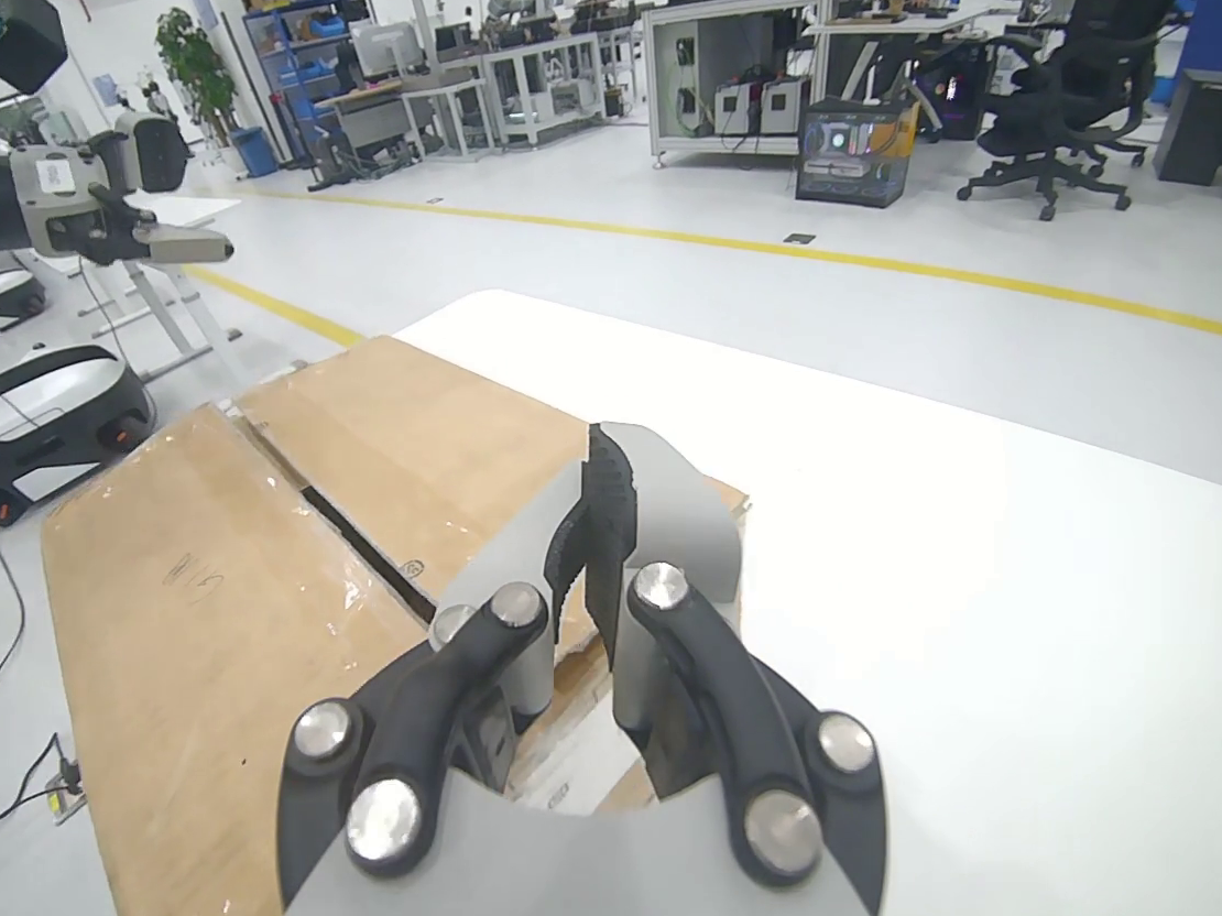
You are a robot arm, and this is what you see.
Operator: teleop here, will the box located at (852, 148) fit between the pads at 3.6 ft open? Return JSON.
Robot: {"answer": true}
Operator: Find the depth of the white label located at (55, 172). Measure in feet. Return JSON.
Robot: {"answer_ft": 1.0}
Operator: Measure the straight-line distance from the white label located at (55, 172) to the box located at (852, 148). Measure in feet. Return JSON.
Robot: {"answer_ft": 10.0}
